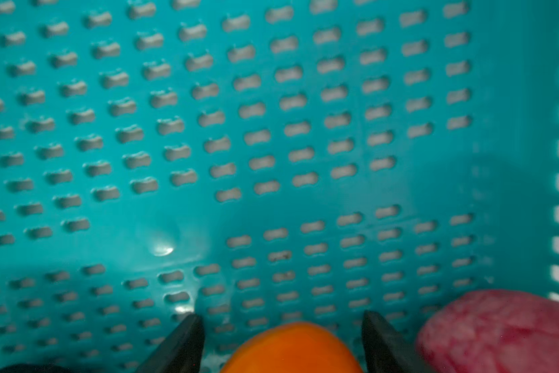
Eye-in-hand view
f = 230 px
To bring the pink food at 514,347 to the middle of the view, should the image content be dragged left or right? Left
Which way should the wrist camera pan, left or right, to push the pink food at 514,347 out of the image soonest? Left
